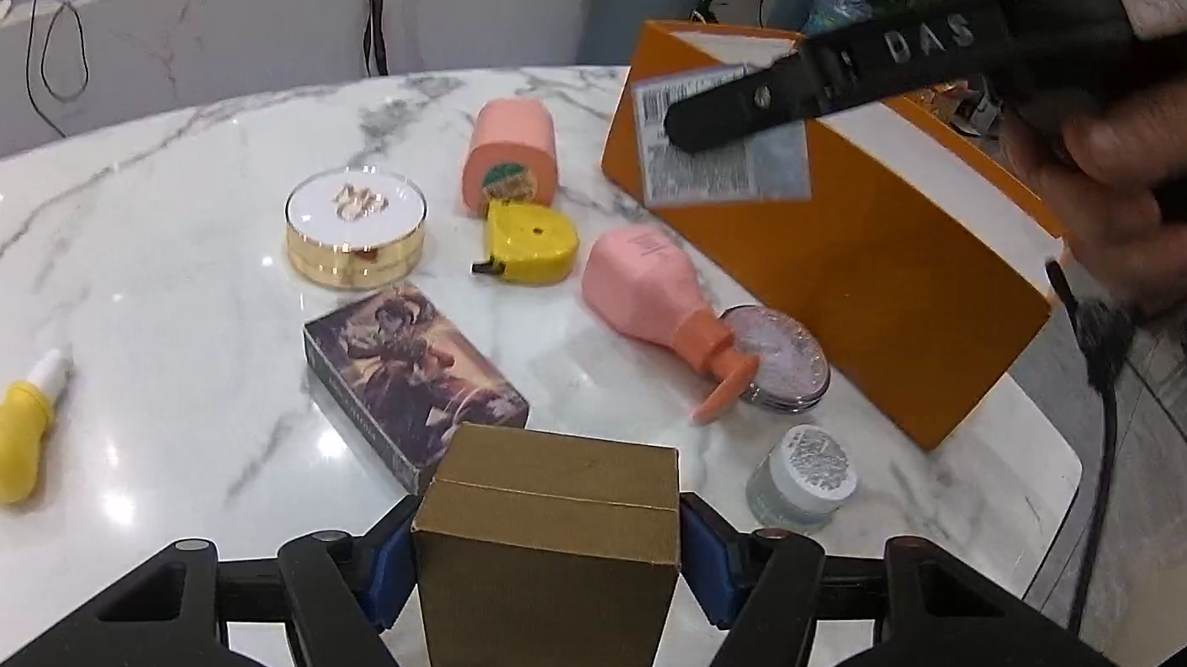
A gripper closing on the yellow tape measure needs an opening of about 5.0 centimeters.
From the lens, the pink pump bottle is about 30.2 centimeters away.
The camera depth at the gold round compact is 29.9 centimeters.
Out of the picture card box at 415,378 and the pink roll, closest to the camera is the picture card box.
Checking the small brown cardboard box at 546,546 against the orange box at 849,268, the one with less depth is the small brown cardboard box.
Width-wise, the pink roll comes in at 5.2 centimeters.
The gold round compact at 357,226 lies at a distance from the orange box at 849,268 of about 26.3 centimeters.
